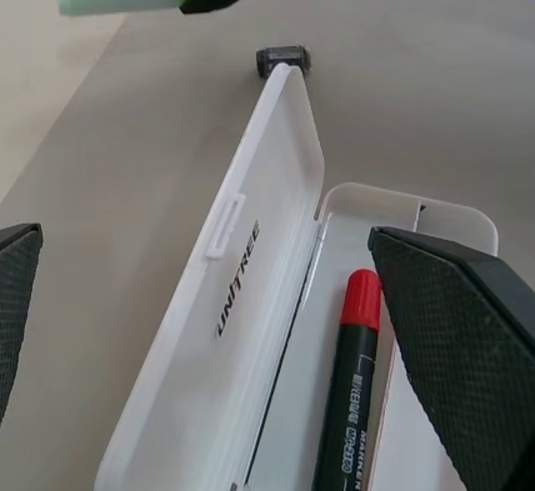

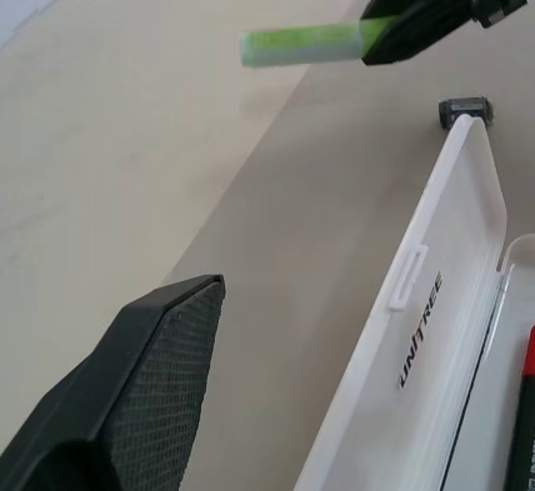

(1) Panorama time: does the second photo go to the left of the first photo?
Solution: yes
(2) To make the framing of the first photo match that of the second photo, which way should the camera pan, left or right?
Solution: left
